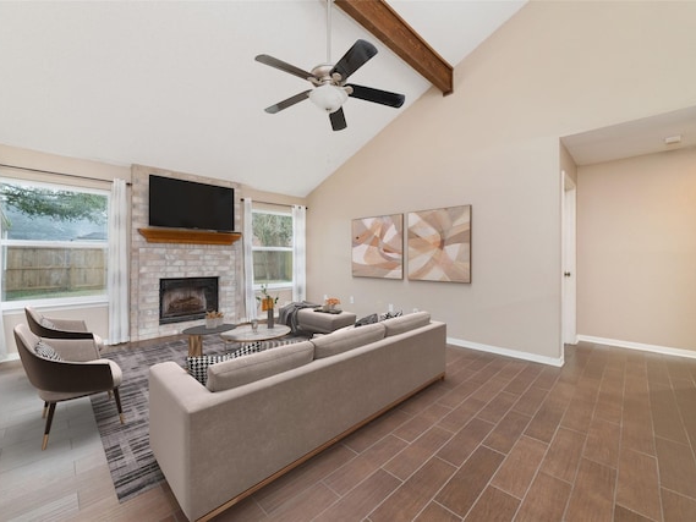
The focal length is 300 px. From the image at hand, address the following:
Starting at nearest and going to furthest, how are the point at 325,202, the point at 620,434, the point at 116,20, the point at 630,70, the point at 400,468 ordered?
the point at 400,468 < the point at 620,434 < the point at 116,20 < the point at 630,70 < the point at 325,202

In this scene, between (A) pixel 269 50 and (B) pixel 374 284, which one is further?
(B) pixel 374 284

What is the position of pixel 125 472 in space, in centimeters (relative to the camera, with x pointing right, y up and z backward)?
(-141, -134, -183)

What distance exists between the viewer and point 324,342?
2145 millimetres

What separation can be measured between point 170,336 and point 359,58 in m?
4.98

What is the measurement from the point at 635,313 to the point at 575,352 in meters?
1.06

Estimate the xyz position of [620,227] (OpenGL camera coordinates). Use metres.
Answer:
(3.96, 0.48, -4.56)

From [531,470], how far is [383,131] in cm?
540

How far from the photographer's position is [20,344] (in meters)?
2.09

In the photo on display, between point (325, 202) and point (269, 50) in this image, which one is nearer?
point (269, 50)

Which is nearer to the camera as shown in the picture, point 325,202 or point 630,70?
point 630,70

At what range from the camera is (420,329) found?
2985mm

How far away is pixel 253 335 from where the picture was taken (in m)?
3.60

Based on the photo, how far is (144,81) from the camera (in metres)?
3.50

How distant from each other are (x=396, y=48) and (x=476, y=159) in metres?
1.88

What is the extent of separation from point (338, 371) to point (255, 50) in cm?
382

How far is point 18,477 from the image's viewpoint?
176cm

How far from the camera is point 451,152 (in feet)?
15.7

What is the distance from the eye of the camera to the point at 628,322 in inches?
178

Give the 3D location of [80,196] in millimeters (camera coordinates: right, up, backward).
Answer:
(-4080, 984, -4371)

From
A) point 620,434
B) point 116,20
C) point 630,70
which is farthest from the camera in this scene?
point 630,70

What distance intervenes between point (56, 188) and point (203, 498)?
195 inches

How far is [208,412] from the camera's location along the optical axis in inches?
56.9
